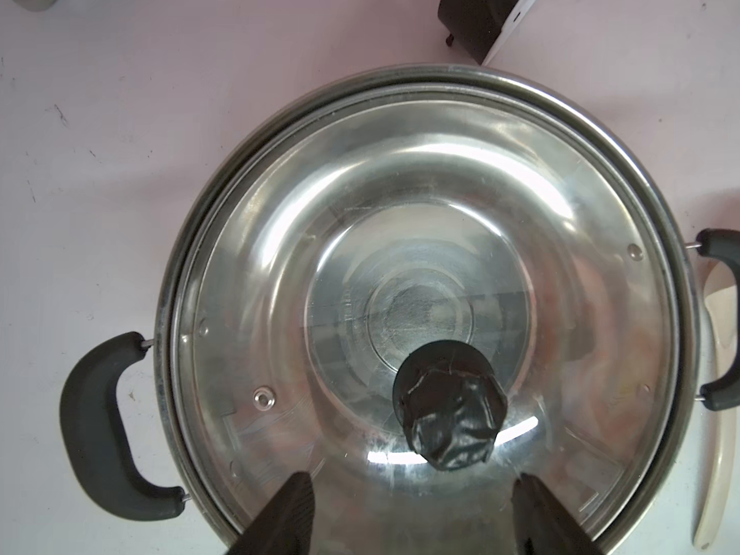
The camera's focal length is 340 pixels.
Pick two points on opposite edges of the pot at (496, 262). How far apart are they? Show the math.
Physical size: about 27.0 cm
Edge pixels: (196, 202), (636, 523)
Apparent size = sqrt((636 - 196)^2 + (523 - 202)^2) = 545 px
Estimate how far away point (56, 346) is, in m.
0.267
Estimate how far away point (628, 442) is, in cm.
19.9
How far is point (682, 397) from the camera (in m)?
0.181
